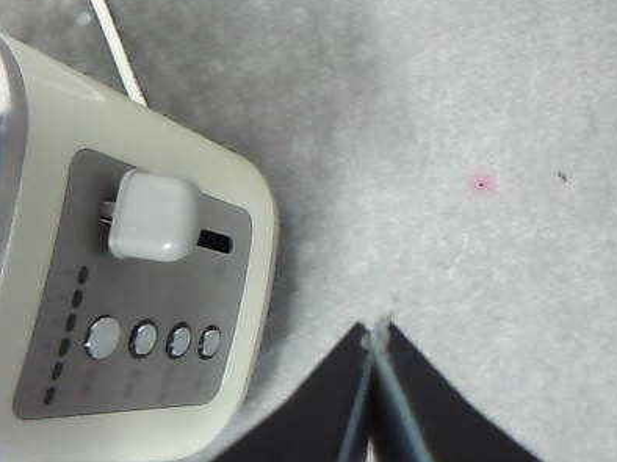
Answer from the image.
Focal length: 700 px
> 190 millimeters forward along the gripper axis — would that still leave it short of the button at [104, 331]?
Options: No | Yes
No
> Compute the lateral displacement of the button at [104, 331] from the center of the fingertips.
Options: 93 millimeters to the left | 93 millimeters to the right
93 millimeters to the left
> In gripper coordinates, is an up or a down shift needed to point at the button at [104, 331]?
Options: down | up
down
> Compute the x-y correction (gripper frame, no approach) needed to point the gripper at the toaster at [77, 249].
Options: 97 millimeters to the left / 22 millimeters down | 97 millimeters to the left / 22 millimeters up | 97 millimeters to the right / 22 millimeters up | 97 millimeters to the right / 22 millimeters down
97 millimeters to the left / 22 millimeters down
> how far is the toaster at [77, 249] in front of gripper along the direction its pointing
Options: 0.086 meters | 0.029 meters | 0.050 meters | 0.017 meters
0.086 meters
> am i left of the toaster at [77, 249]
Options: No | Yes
No
